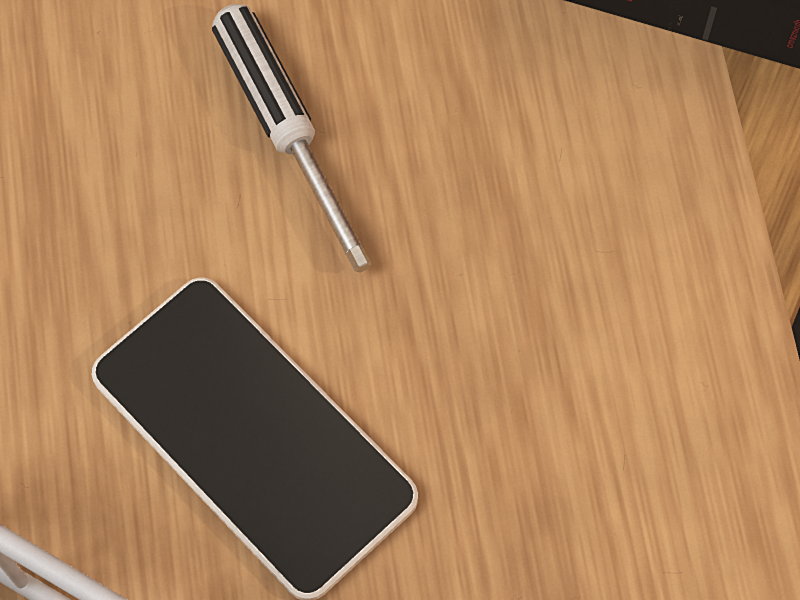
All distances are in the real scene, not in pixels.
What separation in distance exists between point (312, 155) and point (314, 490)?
160 mm

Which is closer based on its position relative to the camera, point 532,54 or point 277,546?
point 277,546

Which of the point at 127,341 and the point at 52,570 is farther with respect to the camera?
the point at 127,341

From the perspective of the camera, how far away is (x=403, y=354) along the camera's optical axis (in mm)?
865

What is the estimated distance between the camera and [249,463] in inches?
32.99

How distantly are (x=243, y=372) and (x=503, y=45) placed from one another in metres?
0.210

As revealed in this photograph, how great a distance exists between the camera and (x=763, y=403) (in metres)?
0.856

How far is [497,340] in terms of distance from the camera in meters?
0.868

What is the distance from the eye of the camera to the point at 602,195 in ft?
2.934

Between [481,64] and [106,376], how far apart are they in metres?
0.236

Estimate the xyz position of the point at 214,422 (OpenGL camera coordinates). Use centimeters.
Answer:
(-8.2, -5.4, -84.5)

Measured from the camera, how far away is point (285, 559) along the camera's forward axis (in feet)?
2.696

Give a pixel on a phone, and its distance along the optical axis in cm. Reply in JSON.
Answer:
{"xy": [255, 438], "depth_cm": 84.2}

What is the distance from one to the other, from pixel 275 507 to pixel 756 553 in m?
0.211

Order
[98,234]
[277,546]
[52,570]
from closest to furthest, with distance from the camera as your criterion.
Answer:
[52,570]
[277,546]
[98,234]

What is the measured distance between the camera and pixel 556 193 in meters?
0.895

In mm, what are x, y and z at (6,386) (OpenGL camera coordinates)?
(-178, -39, -861)

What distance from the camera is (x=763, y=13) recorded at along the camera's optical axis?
0.885m
